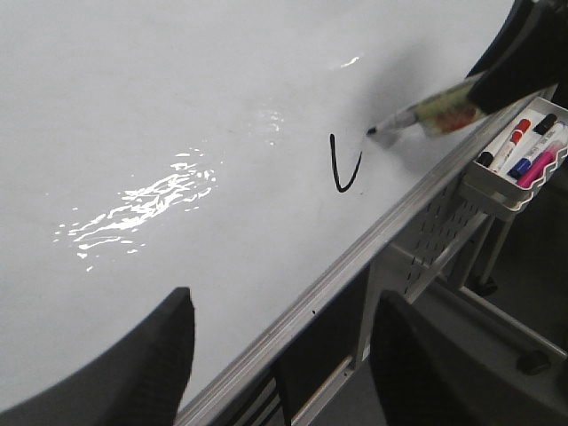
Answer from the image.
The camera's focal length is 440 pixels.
- Pick the farther one: the surface at column 216, row 343 or the surface at column 153, row 315.
- The surface at column 216, row 343.
- Judge whether the surface at column 279, row 101 lies more than 0.4m away from the camera.
- No.
- Please report the distance between the lens and the surface at column 368, row 63. I need it in metres.
- 0.349m.
- Depth-wise, which is further back, the surface at column 536, row 144 or the surface at column 52, row 336?
- The surface at column 536, row 144.
- From the viewpoint of this shot, is the surface at column 247, row 51 under 0.4m away?
- Yes.
- Straight-line distance, the surface at column 216, row 343 to the surface at column 247, row 51 (metres)?
- 0.190m.
